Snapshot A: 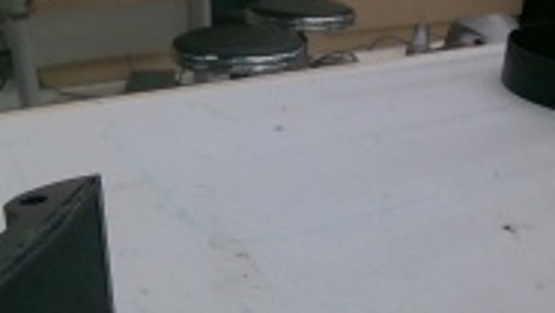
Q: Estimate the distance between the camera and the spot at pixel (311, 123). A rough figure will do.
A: Approx. 41 centimetres
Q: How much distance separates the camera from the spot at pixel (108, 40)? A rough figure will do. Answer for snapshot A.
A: Approx. 205 centimetres
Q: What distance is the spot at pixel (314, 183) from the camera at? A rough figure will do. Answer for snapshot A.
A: Approx. 33 centimetres
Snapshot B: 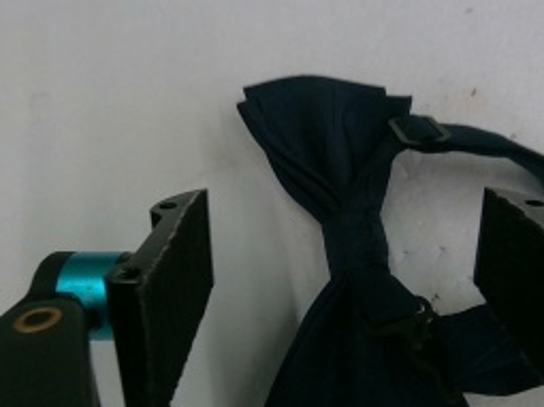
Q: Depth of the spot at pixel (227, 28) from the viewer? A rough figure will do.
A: Approx. 18 centimetres
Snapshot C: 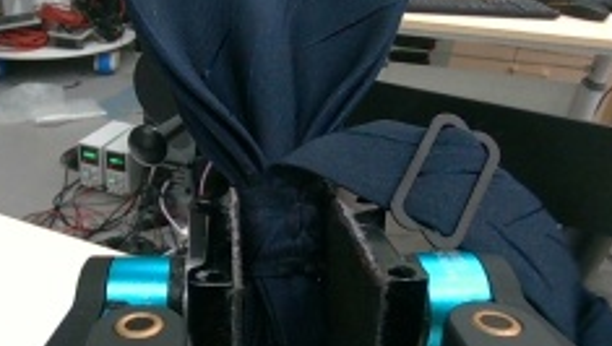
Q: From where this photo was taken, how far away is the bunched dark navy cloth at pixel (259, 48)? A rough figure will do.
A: Approx. 10 centimetres
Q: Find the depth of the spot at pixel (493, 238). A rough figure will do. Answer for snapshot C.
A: Approx. 10 centimetres
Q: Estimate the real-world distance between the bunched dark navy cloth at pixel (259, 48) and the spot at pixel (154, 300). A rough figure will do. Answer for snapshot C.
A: Approx. 5 centimetres
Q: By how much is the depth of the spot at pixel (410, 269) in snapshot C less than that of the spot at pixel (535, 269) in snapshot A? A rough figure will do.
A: 18 centimetres
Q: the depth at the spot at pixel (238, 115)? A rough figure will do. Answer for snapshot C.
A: Approx. 10 centimetres
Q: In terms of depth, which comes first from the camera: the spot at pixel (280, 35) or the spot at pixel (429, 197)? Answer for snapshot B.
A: The spot at pixel (429, 197)
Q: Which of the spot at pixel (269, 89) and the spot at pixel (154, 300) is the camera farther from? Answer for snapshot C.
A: The spot at pixel (269, 89)
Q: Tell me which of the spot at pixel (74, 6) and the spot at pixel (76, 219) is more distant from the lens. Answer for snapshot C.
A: The spot at pixel (74, 6)
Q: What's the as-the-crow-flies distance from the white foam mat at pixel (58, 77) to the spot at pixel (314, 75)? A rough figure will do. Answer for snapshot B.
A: Approx. 9 centimetres
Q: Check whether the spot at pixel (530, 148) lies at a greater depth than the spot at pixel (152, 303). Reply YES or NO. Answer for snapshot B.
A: YES
